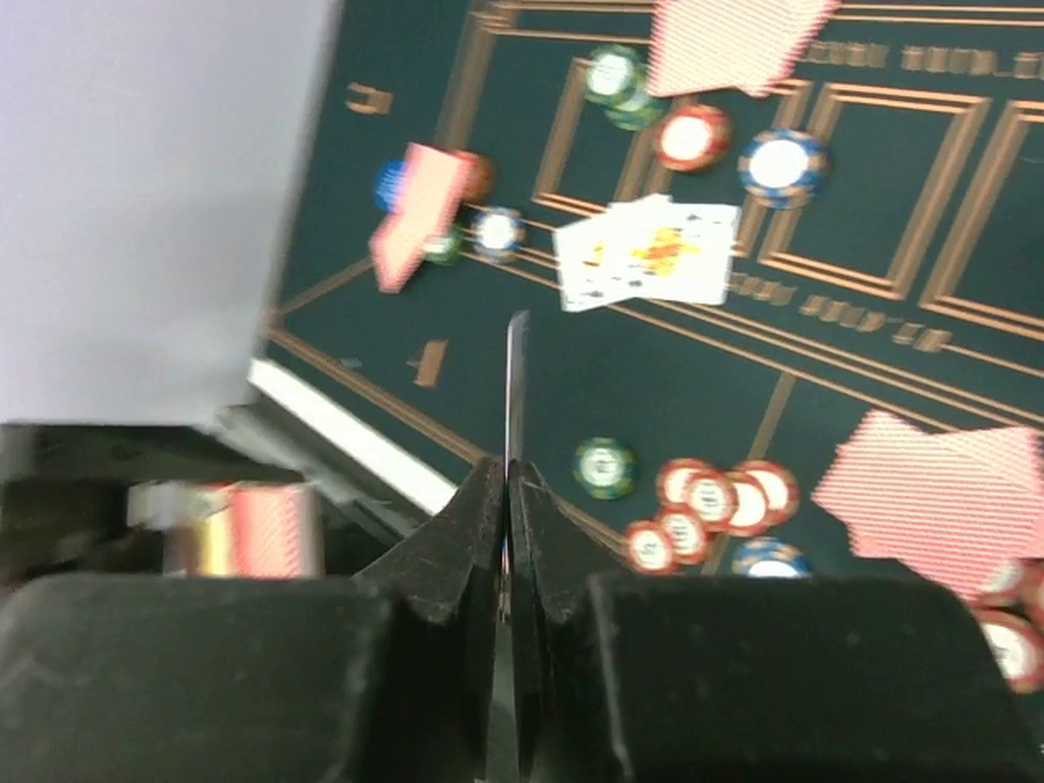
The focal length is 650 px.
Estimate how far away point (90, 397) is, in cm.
66.5
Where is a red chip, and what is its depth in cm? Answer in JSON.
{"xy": [694, 137], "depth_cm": 40.5}
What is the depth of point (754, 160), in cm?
37.8
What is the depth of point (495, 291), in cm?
52.4
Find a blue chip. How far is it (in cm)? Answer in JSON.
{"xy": [389, 178], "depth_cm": 59.9}
